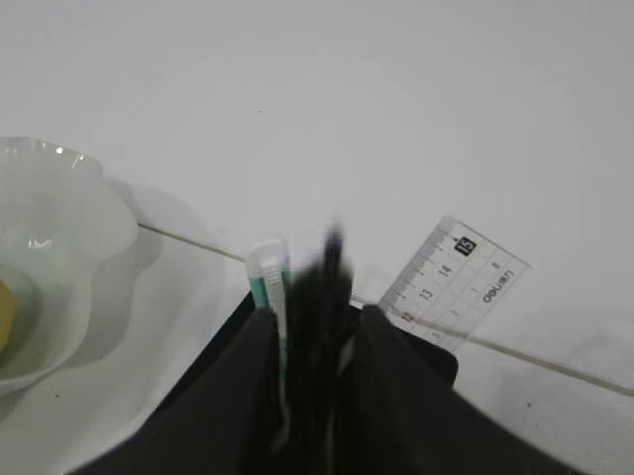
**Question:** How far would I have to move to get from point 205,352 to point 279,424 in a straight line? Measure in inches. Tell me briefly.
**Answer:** Point 279,424 lies at a distance from point 205,352 of about 2.1 in.

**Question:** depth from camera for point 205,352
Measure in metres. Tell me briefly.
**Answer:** Along the camera's viewing axis, point 205,352 is 0.160 m out.

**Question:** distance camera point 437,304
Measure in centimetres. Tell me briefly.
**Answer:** In this image, the depth of point 437,304 is roughly 15.2 cm.

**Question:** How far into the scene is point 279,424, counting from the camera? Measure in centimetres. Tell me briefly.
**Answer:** Along the camera's viewing axis, point 279,424 is 11.5 cm out.

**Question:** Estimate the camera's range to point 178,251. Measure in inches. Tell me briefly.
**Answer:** The range from the camera to point 178,251 is 12.7 in.

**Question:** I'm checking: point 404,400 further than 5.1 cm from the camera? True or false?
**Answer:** true

